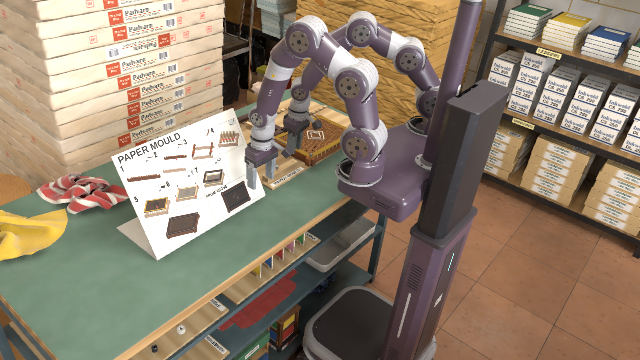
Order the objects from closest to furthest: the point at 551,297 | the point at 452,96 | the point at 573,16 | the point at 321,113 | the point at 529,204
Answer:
the point at 452,96, the point at 321,113, the point at 551,297, the point at 573,16, the point at 529,204

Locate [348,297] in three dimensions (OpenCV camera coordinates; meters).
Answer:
(0.118, 0.488, 2.062)

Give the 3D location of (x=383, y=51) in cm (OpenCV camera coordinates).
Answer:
(18.6, -37.7, 145.7)

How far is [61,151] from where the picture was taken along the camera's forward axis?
162.2cm

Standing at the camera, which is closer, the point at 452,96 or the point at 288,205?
the point at 452,96

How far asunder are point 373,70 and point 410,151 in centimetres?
35.2

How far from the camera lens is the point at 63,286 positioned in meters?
1.246

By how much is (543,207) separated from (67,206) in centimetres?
274.7

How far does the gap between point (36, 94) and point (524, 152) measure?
2.790m

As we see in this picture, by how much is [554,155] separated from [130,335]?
257.5 centimetres

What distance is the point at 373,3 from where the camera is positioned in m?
2.874

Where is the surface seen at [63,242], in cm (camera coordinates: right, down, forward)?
(-70.9, 17.3, 137.2)

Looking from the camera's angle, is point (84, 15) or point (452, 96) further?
point (84, 15)

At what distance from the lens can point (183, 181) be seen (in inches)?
55.60

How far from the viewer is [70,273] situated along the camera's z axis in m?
1.283

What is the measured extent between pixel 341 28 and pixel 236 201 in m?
0.611

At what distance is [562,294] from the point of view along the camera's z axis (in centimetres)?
253.5

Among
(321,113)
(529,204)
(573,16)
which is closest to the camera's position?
(321,113)

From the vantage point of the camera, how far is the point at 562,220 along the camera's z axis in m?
3.060

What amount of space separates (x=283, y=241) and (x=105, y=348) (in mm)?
551

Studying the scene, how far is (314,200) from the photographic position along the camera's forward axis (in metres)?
1.635

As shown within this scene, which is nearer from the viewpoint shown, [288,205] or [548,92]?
[288,205]

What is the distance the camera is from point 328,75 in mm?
1216
